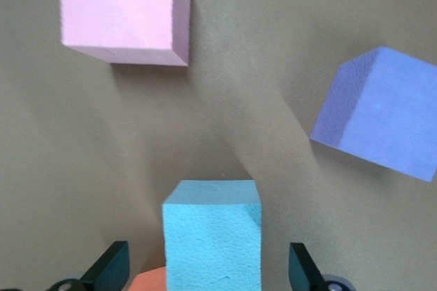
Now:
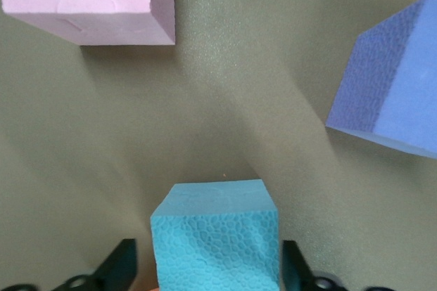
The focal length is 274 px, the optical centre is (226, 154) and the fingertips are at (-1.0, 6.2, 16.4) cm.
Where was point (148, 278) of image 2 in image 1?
[156, 257]
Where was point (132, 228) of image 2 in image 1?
[145, 213]
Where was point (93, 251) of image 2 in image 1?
[111, 232]
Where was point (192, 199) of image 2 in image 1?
[195, 193]
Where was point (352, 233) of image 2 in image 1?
[329, 230]
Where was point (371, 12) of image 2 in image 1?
[351, 46]
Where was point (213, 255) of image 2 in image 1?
[210, 236]
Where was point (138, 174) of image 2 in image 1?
[152, 170]
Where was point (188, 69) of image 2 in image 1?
[198, 86]
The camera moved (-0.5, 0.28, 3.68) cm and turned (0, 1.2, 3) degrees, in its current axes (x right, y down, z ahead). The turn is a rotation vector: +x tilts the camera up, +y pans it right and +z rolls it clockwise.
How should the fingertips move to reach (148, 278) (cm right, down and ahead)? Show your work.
Match in image 1: (156, 257)
Lens distortion: small
Corrected for the turn = (156, 257) rotated by (0, -1.2, -3) degrees = (155, 261)
Shift in y = 261 - 278 = -17 px
Pixels from centre = 261 - 154 = 107 px
Depth = (focal length * move down - pixels from centre * move ahead) / shift = (274 * 0.28 - 107 * 3.68) / (-17) = (76.72 - 393.76) / (-17) = -317.04 / (-17) = 18.6 cm
Right of the camera = (x - centre x) * depth / focal length = (148 - 226) * 18.6 / 274 = -5.3 cm
Down from the camera = (y - centre y) * depth / focal length = (278 - 154) * 18.6 / 274 = 8.4 cm
From the fingertips = (right, down, depth) - fingertips = (-5.3, 8.4, 18.6) - (-1.0, 6.2, 16.4) = (-4.3, 2.2, 2.2) cm
Between the fingers? no
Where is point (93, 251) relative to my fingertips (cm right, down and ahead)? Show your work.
Match in image 1: (111, 232)
Lens distortion: small
Corrected for the turn = (111, 232) rotated by (0, -1.2, -3) degrees = (108, 239)
Shift in x = 108 - 93 = 15 px
Pixels from centre = 108 - 226 = -118 px
Depth = (focal length * move right - pixels from centre * move ahead) / shift = (274 * (-0.5) - (-118) * 3.68) / 15 = (-137 - (-434.24)) / 15 = 297.24 / 15 = 19.8 cm
Right of the camera = (x - centre x) * depth / focal length = (93 - 226) * 19.8 / 274 = -9.6 cm
Down from the camera = (y - centre y) * depth / focal length = (251 - 154) * 19.8 / 274 = 7.0 cm
From the fingertips = (right, down, depth) - fingertips = (-9.6, 7.0, 19.8) - (-1.0, 6.2, 16.4) = (-8.6, 0.8, 3.4) cm
Between the fingers? no
